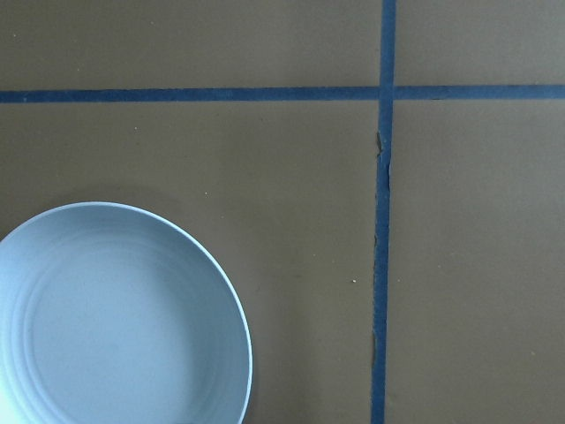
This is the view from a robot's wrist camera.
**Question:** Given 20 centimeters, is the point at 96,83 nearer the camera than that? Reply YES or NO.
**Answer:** NO

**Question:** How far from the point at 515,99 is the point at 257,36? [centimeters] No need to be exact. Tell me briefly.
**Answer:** From the point at 257,36 to the point at 515,99 it is 19 centimeters.

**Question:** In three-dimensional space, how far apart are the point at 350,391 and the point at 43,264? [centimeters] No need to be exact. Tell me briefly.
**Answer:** A string stretched from the point at 350,391 to the point at 43,264 would measure 25 centimeters.

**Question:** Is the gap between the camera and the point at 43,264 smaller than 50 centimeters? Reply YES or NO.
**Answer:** YES

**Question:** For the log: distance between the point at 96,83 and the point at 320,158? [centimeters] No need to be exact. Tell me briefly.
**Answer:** A string stretched from the point at 96,83 to the point at 320,158 would measure 18 centimeters.

